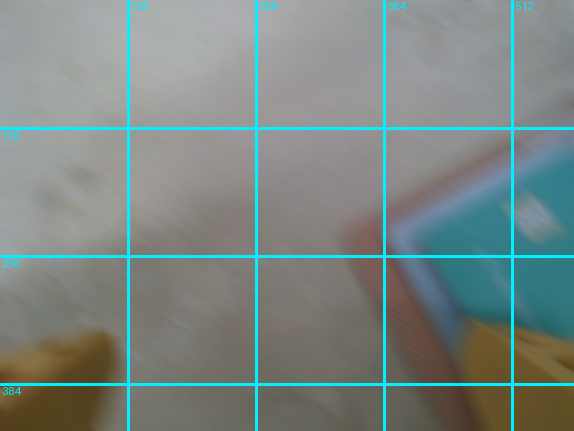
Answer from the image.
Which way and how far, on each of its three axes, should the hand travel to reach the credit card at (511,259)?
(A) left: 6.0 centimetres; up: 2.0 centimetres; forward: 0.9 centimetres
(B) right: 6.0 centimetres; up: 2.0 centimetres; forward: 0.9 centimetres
(B) right: 6.0 centimetres; up: 2.0 centimetres; forward: 0.9 centimetres
